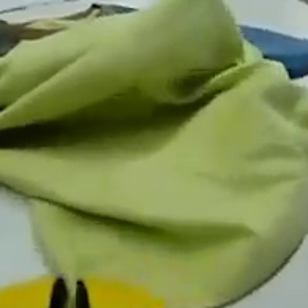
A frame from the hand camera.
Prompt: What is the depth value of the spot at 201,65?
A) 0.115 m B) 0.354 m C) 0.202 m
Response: C

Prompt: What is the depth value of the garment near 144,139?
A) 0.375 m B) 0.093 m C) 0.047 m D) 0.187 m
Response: D

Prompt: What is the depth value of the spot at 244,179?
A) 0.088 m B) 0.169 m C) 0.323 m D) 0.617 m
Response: B

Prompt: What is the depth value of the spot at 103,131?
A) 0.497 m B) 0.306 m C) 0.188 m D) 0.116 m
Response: C

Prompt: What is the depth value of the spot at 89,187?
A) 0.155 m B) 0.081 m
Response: A

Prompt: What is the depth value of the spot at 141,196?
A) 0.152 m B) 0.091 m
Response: A

